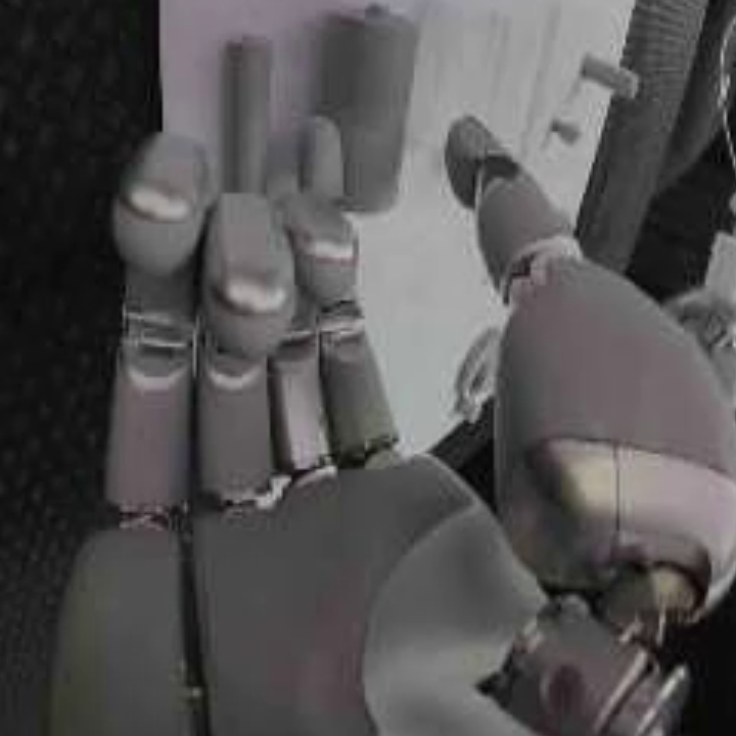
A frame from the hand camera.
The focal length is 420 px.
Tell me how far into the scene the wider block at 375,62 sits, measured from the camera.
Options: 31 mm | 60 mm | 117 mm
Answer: 117 mm
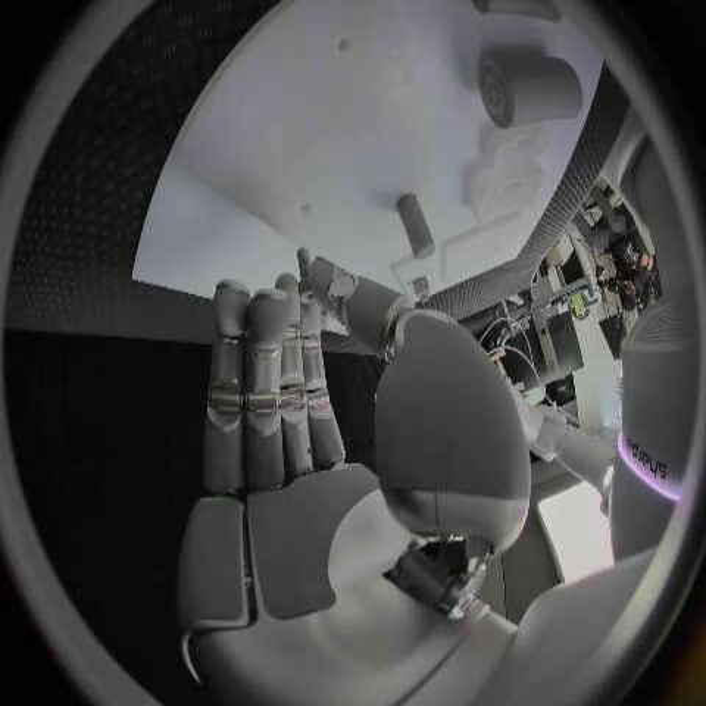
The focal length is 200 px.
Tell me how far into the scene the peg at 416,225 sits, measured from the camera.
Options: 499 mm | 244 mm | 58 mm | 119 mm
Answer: 119 mm
